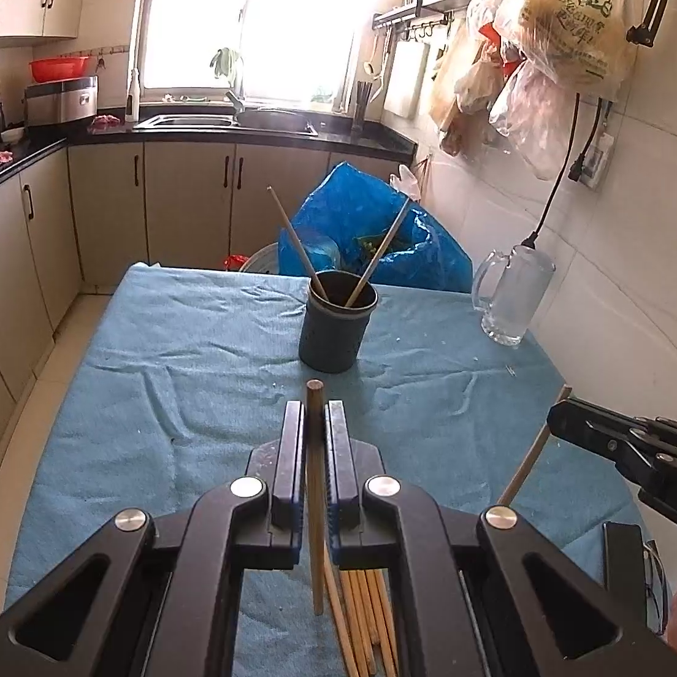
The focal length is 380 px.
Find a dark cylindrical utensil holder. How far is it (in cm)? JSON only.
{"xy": [334, 329], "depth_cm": 41.8}
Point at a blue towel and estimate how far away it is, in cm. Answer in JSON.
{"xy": [187, 376], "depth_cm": 41.0}
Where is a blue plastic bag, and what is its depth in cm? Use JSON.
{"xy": [351, 208], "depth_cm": 84.5}
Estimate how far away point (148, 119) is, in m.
1.435
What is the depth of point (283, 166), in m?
1.380
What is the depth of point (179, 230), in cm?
148.5
